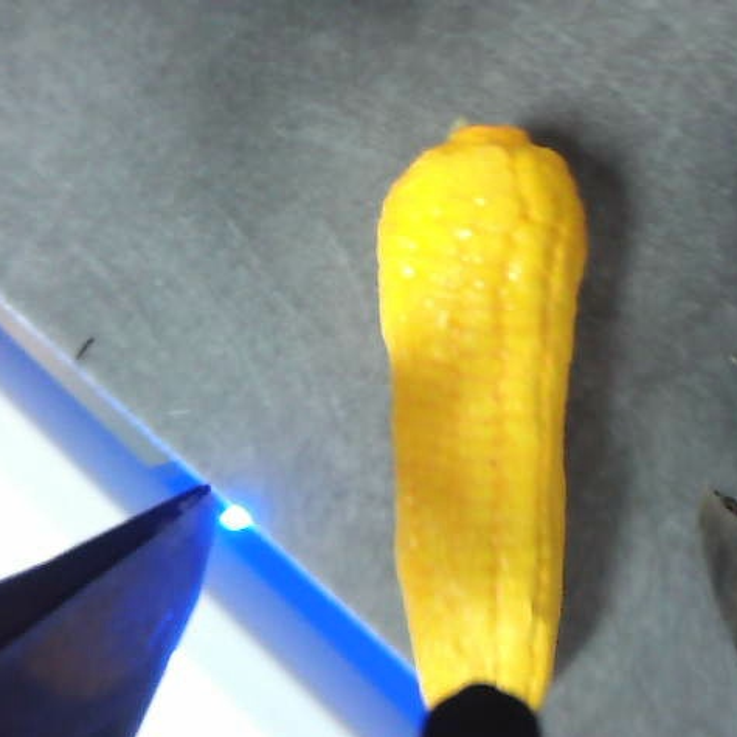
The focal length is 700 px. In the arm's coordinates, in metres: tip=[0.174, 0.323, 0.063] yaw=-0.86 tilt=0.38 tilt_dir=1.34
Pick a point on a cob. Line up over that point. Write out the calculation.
Cob: pixel (481, 405)
Where the gripper would land: (491, 518)
Error right in the picture ≈ -0.002 m
Error up in the picture ≈ 0.023 m
Picture right, in the arm's axes = (cos(yaw), sin(yaw)) = (cos(-0.86), sin(-0.86)) = (0.652, -0.758)
Picture up, in the arm's axes = (-sin(yaw), cos(yaw)) = (0.758, 0.652)
Move = error right * picture right + error up * picture up = -0.002 * (0.652, -0.758) + 0.023 * (0.758, 0.652) = (0.016, 0.017) m
New position = tip + move = (0.174, 0.323) + (0.016, 0.017) = (0.190, 0.340) m
Length of the move = sqrt(0.016^2 + 0.017^2) = 0.023 m
Lined up to begin with (within 0.02 m)? 0.023 >= 0.02, so no
